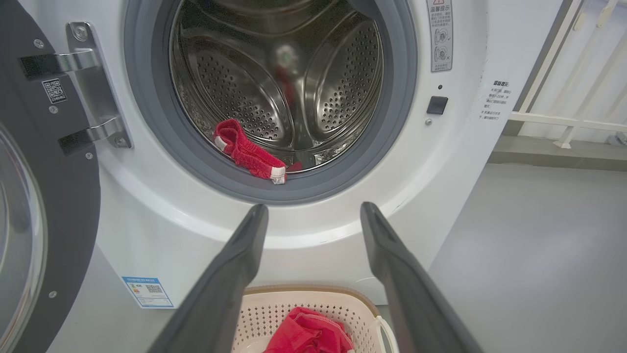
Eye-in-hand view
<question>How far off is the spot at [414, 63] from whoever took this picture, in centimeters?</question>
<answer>26.9 cm</answer>
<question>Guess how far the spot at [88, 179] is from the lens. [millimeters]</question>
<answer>255 mm</answer>
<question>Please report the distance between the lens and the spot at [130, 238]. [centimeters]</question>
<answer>37.1 cm</answer>
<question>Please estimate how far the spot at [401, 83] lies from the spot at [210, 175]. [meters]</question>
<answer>0.277 m</answer>
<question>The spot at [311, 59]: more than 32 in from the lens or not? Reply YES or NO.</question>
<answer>NO</answer>
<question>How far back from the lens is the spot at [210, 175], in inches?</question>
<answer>13.3 in</answer>
